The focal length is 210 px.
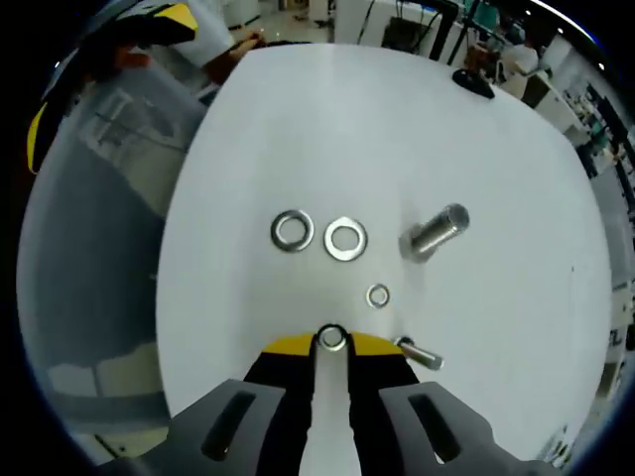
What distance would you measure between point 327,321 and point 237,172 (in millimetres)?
158

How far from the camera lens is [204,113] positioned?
232 millimetres

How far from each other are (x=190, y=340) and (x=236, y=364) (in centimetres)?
4.8

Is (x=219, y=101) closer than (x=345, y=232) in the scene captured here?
No

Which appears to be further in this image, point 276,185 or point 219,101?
point 219,101

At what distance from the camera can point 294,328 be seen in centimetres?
14.5

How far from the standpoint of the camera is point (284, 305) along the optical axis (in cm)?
15.0

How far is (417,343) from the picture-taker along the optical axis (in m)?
0.14

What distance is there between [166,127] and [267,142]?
0.18m

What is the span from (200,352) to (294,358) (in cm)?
11.5

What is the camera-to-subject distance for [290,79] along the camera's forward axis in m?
0.23

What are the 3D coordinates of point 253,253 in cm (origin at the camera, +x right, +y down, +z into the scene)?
(-5.6, 0.9, 16.2)

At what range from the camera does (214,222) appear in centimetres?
17.0

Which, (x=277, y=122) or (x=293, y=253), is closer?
(x=293, y=253)

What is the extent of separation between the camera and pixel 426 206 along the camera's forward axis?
0.17 metres

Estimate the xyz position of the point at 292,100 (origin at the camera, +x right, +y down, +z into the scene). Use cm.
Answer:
(-3.9, -17.5, 21.5)

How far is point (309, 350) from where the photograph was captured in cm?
8.8
